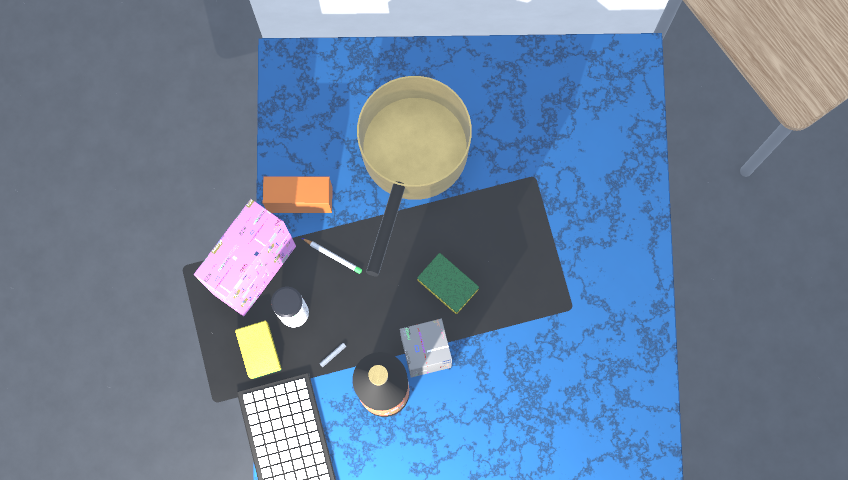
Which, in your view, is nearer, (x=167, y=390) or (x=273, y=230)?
(x=273, y=230)

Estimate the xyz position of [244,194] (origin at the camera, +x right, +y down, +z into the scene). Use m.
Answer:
(-0.438, -0.111, 3.390)

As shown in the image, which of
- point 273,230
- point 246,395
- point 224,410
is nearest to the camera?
point 273,230

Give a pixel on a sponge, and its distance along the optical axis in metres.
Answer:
[258, 349], 2.421 metres

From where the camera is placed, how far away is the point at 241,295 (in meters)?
2.343

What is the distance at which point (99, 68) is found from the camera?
3454 mm

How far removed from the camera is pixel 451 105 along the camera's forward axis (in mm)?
2501

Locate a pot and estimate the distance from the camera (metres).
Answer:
(411, 145), 2.525 metres

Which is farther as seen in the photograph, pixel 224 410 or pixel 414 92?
pixel 224 410

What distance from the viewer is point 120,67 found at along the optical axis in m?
3.454

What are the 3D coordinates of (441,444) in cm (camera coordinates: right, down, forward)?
(3.1, 35.7, 242.4)

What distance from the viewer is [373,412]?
2367 millimetres

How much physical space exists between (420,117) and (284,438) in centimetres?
62.8

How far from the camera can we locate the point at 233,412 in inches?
129.44

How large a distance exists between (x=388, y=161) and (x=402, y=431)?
19.16 inches

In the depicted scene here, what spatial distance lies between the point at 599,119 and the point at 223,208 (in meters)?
1.180

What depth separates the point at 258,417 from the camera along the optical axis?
2.421m

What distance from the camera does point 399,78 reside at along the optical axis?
2433 millimetres

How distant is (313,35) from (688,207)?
3.711 feet
